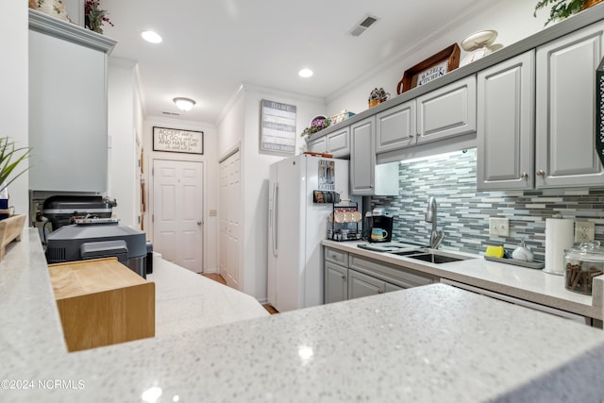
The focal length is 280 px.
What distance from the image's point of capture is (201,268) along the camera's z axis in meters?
5.00

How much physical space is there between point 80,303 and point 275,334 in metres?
0.37

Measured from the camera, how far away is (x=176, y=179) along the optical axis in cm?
484

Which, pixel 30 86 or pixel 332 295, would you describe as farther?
pixel 332 295

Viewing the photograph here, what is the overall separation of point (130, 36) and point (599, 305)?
11.3 feet

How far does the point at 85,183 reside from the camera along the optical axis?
1.81m

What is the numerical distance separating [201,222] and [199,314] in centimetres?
424

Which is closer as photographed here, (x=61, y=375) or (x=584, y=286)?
(x=61, y=375)

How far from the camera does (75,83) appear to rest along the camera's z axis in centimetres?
176

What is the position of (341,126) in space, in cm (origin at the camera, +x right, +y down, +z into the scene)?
(42, -80, 302)

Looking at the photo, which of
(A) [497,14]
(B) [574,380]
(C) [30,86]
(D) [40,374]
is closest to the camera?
(D) [40,374]

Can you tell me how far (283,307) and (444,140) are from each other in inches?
88.3

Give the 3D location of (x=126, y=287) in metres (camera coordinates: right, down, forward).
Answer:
(-0.32, 0.16, 0.52)

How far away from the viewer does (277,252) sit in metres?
3.17

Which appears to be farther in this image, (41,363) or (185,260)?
(185,260)

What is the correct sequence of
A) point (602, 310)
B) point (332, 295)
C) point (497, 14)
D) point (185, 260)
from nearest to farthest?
1. point (602, 310)
2. point (497, 14)
3. point (332, 295)
4. point (185, 260)

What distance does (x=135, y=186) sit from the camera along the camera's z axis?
2.98 meters

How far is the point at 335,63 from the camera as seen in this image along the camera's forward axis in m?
2.90

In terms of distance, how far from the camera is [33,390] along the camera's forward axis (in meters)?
0.21

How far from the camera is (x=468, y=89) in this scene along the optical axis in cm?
181

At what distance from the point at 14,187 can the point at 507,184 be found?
7.99 ft

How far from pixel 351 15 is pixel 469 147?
1327 millimetres

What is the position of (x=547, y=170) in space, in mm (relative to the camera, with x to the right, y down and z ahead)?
(1261, -160, 1447)
